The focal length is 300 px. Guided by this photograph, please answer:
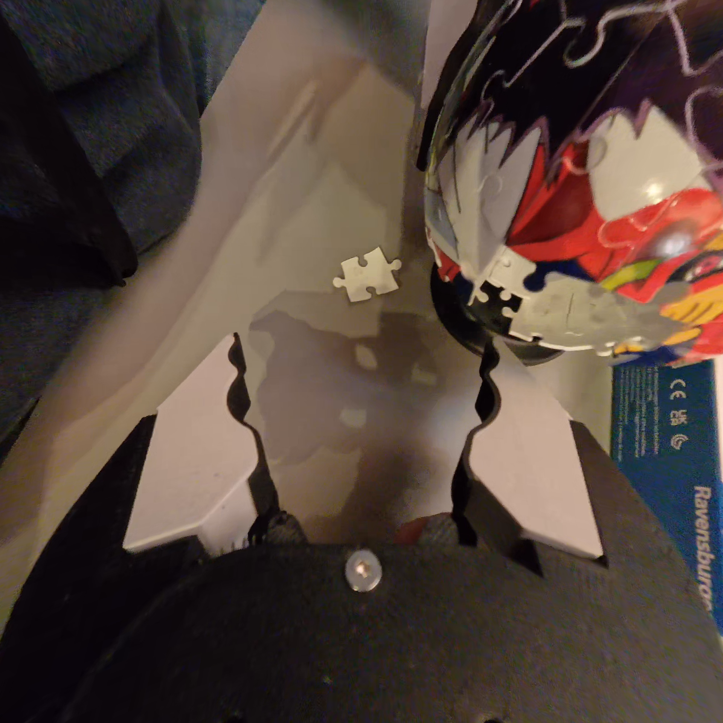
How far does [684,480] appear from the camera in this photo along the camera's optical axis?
0.120 metres

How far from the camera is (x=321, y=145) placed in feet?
0.640

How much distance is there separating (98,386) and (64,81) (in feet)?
0.404

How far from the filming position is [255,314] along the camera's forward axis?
16.3cm

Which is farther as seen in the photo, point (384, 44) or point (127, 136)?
point (384, 44)

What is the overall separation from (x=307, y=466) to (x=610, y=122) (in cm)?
14.9

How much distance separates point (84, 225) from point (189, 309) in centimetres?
5.2

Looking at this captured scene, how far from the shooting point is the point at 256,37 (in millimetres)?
215

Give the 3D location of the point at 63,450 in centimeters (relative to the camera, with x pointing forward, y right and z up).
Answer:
(13.8, -13.6, -4.1)

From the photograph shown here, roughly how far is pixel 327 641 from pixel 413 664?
0.012 metres

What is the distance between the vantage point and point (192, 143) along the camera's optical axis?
169mm

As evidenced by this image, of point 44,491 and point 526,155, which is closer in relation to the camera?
point 526,155

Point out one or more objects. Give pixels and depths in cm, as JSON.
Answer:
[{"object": "table", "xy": [313, 188], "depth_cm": 18.6}]

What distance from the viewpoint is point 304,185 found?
0.186 meters

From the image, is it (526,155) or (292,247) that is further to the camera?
(292,247)

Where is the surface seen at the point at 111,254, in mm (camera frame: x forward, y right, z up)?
(142, -117, 50)

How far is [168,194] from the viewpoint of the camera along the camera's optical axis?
0.159 m

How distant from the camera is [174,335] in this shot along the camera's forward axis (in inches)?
6.16
